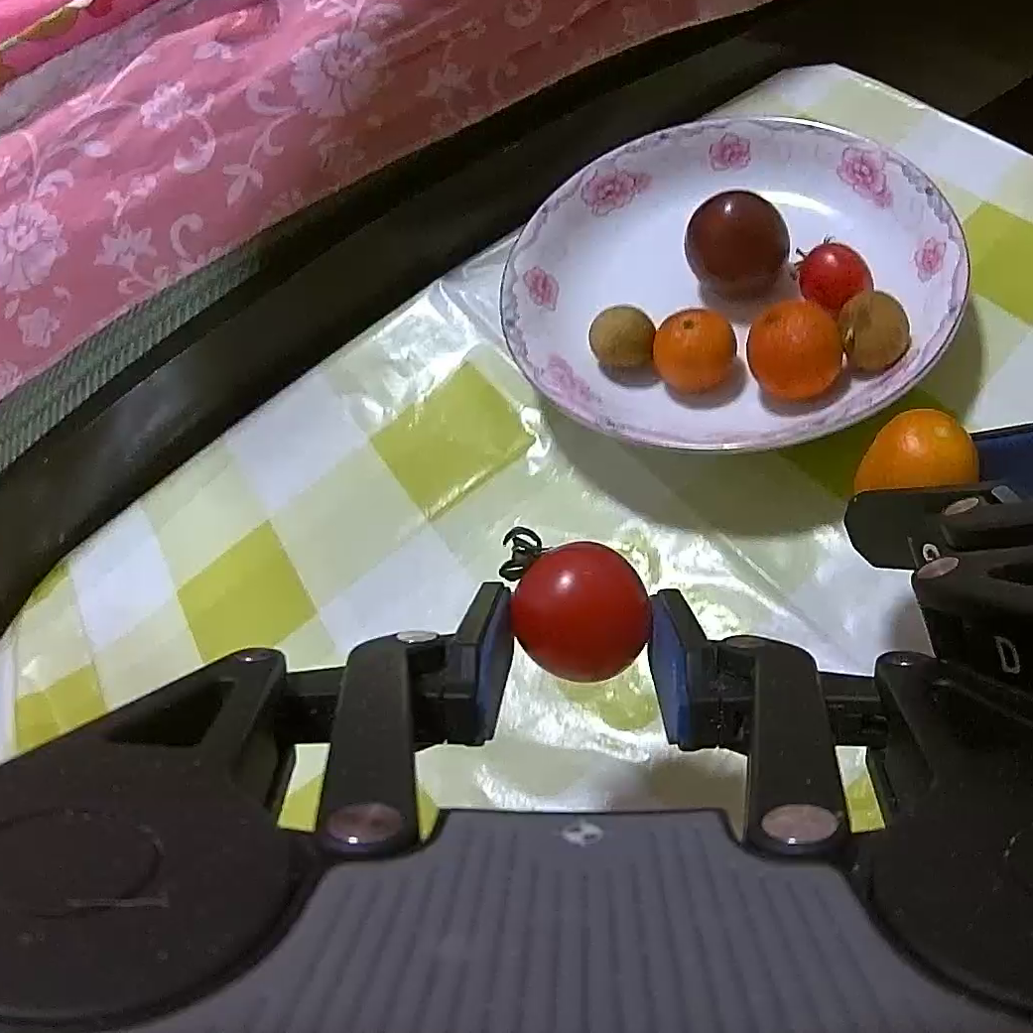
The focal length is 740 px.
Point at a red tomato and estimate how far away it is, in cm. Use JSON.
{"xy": [581, 611], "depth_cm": 14.0}
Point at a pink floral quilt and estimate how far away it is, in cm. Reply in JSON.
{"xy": [299, 33], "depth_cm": 27.2}
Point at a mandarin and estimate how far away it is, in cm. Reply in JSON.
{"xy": [916, 451], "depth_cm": 16.0}
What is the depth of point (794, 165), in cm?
31.3
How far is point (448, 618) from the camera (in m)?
0.252
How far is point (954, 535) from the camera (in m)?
0.116
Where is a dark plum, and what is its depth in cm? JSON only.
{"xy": [737, 242], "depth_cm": 27.2}
